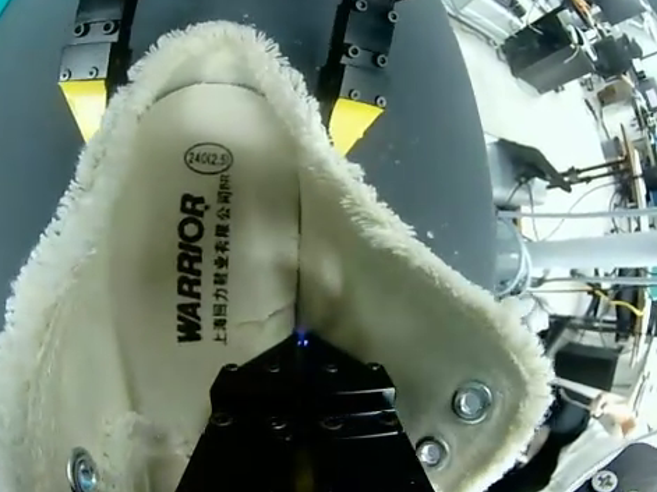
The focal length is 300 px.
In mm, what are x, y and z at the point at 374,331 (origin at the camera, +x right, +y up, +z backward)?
(15, -28, -93)

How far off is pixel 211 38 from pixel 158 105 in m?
0.03

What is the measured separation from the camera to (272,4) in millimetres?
129

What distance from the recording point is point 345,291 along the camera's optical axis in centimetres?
9.9

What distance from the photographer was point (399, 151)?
15.1cm

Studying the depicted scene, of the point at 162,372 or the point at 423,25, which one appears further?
the point at 423,25

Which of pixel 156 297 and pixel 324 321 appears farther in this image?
pixel 324 321

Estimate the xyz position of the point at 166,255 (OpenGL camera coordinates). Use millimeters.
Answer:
(-52, -4, -86)

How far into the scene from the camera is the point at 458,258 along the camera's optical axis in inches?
6.40

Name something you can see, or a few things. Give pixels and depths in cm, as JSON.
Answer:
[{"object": "printed insole", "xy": [223, 241], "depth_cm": 9.4}]

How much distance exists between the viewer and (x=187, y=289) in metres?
0.09

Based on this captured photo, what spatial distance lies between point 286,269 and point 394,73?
136mm

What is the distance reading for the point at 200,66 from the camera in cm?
8.2

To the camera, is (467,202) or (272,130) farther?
(467,202)

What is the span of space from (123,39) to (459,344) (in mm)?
142

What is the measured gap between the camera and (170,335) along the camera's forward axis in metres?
0.09

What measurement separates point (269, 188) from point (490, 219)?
15.0cm

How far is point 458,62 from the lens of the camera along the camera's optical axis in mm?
180
